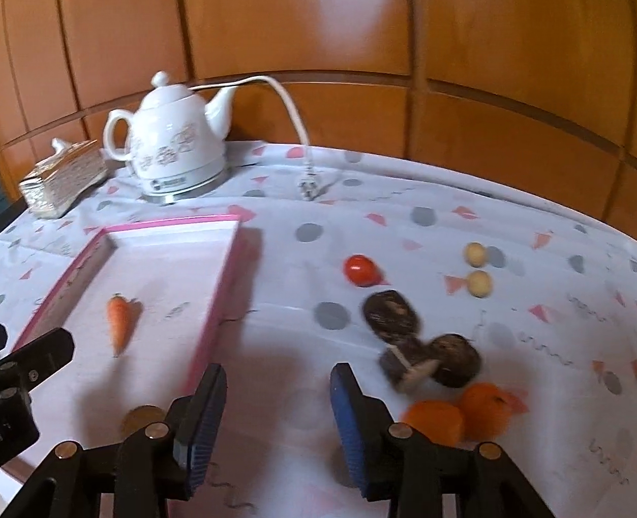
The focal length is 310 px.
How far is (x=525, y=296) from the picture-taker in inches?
11.07

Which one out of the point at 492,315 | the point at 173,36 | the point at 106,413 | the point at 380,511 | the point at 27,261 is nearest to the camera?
the point at 380,511

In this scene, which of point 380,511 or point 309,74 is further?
point 309,74

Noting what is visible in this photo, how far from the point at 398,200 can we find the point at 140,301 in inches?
13.23

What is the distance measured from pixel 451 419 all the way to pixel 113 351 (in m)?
0.26

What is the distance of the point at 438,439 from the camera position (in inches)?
5.65

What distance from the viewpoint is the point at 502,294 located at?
0.28 meters

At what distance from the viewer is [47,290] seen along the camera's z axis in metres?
0.28

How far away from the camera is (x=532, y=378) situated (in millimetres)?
205

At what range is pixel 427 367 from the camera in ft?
0.61

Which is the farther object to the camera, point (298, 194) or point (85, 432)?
point (298, 194)

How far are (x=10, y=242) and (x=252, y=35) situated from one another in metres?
0.58

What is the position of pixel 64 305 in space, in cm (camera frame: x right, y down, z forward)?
(-26.2, 4.3, 24.5)

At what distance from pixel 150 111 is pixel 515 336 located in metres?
0.52

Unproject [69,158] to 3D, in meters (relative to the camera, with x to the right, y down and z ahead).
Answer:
(-0.465, -0.210, 0.439)

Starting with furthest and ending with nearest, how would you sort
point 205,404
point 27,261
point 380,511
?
point 27,261, point 380,511, point 205,404

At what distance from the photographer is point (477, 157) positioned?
427mm

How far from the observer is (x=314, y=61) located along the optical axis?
0.41 meters

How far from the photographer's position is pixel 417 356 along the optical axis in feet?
0.61

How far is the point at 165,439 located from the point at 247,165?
0.51 meters

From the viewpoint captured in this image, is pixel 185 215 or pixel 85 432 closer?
pixel 85 432

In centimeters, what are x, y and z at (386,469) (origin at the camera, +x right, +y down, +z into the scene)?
(1.8, 5.0, 6.2)

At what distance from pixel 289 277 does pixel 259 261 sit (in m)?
0.04
